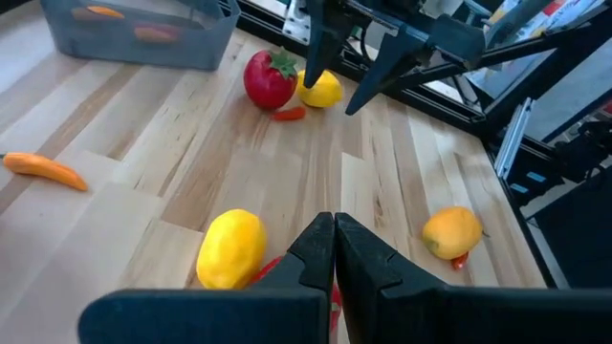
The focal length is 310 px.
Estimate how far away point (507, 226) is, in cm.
46.4
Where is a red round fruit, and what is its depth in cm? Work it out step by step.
Pixel: (271, 79)
Edges: (268, 50), (271, 109)
Span in pixels = √((271 − 268)² + (109 − 50)²) = 59 px
Actual span ≈ 6.9 cm
Depth = focal length × actual span / span in pixels = 310 × 6.9 / 59 = 36.3 cm
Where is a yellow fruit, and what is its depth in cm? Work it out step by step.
Pixel: (230, 257)
Edges: (203, 242), (261, 261)
Span in pixels = √((261 − 203)² + (261 − 242)²) = 61 px
Actual span ≈ 4.4 cm
Depth = focal length × actual span / span in pixels = 310 × 4.4 / 61 = 22.4 cm
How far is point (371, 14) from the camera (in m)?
0.252
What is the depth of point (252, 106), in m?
0.400
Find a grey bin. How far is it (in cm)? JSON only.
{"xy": [184, 28], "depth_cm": 34.7}
